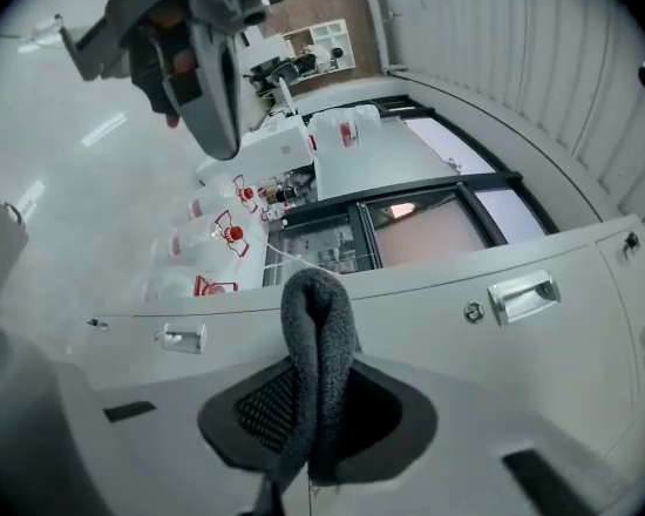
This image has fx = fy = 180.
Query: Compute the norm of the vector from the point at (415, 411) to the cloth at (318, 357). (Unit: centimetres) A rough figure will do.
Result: 5 cm.
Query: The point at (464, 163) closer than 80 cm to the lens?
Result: No.
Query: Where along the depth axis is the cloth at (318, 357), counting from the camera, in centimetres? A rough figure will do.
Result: 8 cm.
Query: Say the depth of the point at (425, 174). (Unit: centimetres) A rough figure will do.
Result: 132 cm.
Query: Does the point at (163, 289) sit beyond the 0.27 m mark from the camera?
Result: Yes.
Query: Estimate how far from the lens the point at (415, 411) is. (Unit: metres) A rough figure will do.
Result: 0.04 m.
